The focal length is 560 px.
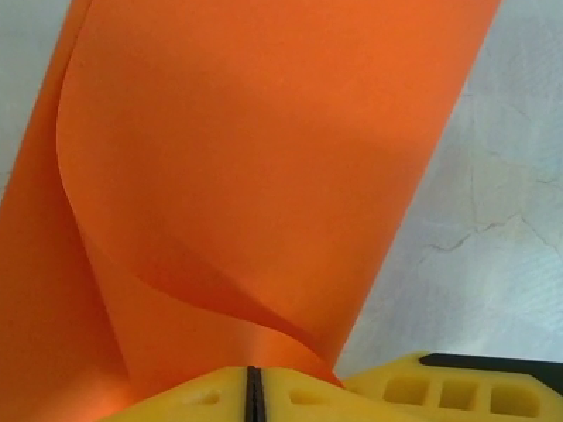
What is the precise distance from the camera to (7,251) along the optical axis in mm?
78

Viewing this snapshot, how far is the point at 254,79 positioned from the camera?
10.0 cm

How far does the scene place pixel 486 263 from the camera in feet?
0.680

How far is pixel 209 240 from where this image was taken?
103 millimetres

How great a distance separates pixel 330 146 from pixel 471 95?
0.220ft

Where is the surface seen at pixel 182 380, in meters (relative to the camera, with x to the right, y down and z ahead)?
(-0.019, 0.032, 0.106)

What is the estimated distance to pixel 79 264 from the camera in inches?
3.40

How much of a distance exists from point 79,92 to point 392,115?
7.8 centimetres

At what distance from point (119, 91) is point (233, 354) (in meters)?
0.058

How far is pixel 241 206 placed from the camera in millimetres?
107

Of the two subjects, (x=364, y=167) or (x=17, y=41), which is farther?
(x=364, y=167)

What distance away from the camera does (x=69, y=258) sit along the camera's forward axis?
0.279 ft

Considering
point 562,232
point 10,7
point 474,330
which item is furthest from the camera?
point 562,232

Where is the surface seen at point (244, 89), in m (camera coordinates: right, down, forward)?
(-0.007, -0.022, 0.099)

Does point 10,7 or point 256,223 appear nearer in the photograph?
point 10,7

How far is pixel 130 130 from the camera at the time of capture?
3.37 inches

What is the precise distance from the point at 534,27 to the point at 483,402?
0.122 meters
